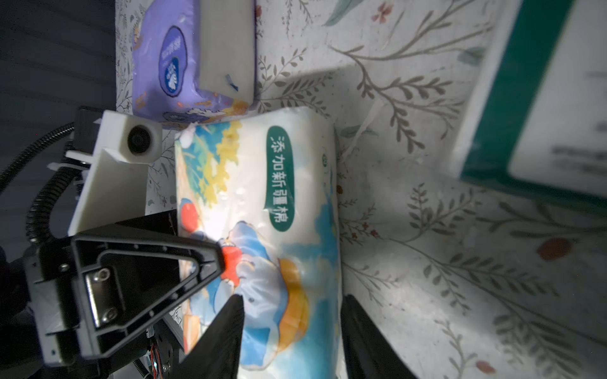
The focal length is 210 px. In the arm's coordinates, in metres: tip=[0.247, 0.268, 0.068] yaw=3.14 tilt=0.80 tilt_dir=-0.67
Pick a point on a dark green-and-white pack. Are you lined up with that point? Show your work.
Dark green-and-white pack: at (525, 98)
Spot straight below the gripper: (310, 297)
Error right in the picture ≈ 0.070 m
Error up in the picture ≈ 0.071 m
Picture right, in the arm's axes = (cos(yaw), sin(yaw)) = (cos(3.14), sin(3.14)) = (-1.000, 0.002)
Picture up, in the arm's axes = (-sin(yaw), cos(yaw)) = (-0.002, -1.000)
Move = error right × picture right + error up × picture up = 0.070 × (-1.000, 0.002) + 0.071 × (-0.002, -1.000) = (-0.070, -0.071) m
New position = tip + move = (0.247, 0.268) + (-0.070, -0.071) = (0.177, 0.197) m
Length of the move = √((-0.070)² + (-0.071)²) = 0.100 m
Lined up (within 0.02 m)? 0.100 ≥ 0.02, so no
